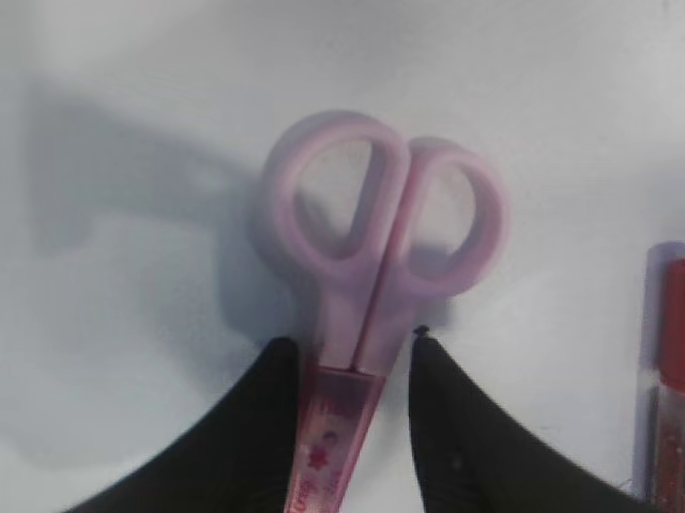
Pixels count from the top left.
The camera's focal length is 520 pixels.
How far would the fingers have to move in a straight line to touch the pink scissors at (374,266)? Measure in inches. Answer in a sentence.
I estimate 1.0 in.

